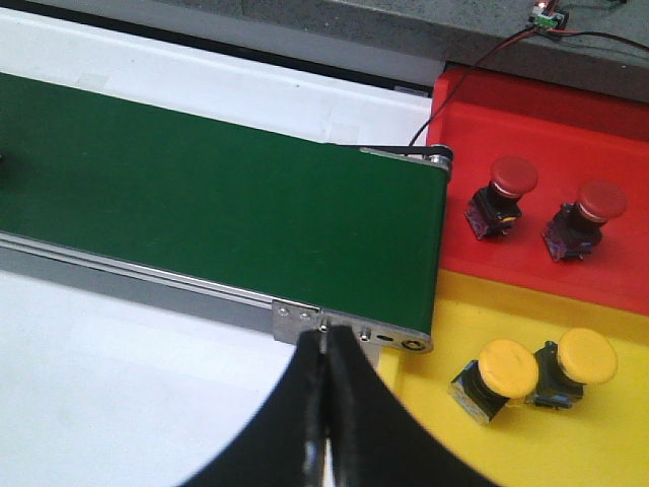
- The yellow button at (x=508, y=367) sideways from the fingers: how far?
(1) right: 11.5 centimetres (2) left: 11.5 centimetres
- (1) right: 11.5 centimetres
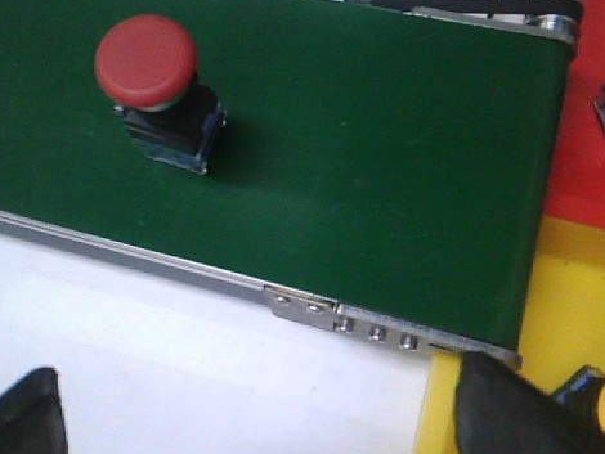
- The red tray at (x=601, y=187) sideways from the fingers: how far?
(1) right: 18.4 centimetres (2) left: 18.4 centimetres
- (1) right: 18.4 centimetres
